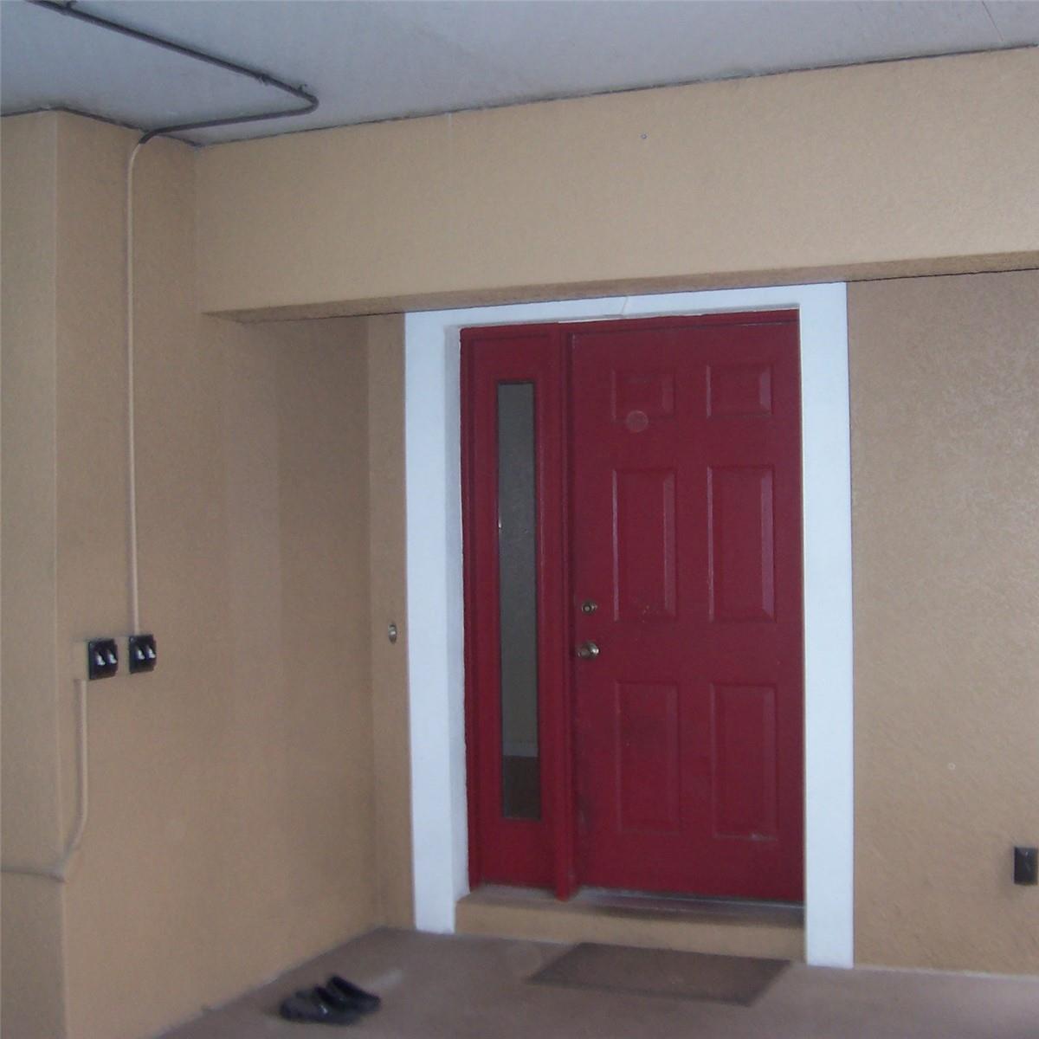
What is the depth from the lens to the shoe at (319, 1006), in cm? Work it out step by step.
Opposite edges: (277, 1007), (361, 1013)
Physical size across the view ≈ 25.2 cm
Size in pixels = √((361 - 277)² + (1013 - 1007)²) = 84 px
Focal length ≈ 1480 px
Depth = focal length · physical size / size in pixels = 1480 · 25.2 / 84 = 444.0 cm
